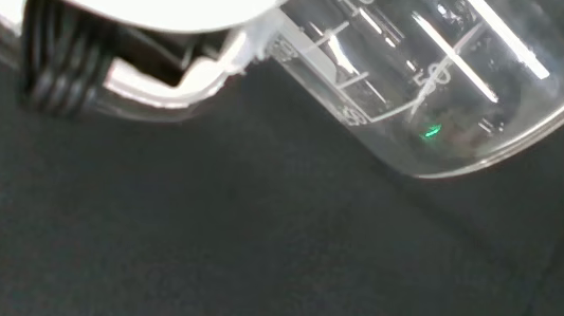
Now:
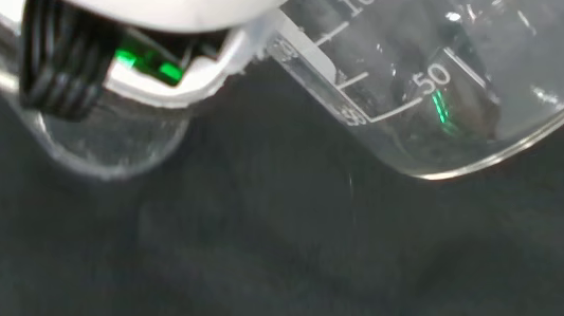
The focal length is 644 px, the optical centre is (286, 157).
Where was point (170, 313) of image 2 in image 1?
[173, 153]
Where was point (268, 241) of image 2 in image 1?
[268, 92]
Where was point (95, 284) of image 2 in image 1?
[100, 120]
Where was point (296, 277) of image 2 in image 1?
[291, 129]
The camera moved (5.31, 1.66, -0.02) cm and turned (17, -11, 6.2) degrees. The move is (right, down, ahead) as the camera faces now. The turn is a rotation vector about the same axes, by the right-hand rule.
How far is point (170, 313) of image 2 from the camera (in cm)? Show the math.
Same point in image 1: (173, 153)
Lens distortion: small
With the camera's turn undone = (173, 153) rotated by (-17, 11, -6.2) degrees = (307, 354)
Parallax in x = 307 - 170 = 137 px
Pixels from centre = 307 - 286 = 21 px
Depth = (focal length * move right - pixels from centre * move ahead) / parallax = (644 * 5.31 - 21 * (-0.02)) / 137 = (3419.64 - (-0.42)) / 137 = 3420.06 / 137 = 25.0 cm
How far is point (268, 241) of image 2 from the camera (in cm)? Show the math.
Same point in image 1: (268, 92)
Lens distortion: small
With the camera's turn undone = (268, 92) rotated by (-17, 11, -6.2) degrees = (397, 281)
Parallax in x = 397 - 268 = 129 px
Pixels from centre = 397 - 286 = 111 px
Depth = (focal length * move right - pixels from centre * move ahead) / parallax = (644 * 5.31 - 111 * (-0.02)) / 129 = (3419.64 - (-2.22)) / 129 = 3421.86 / 129 = 26.5 cm
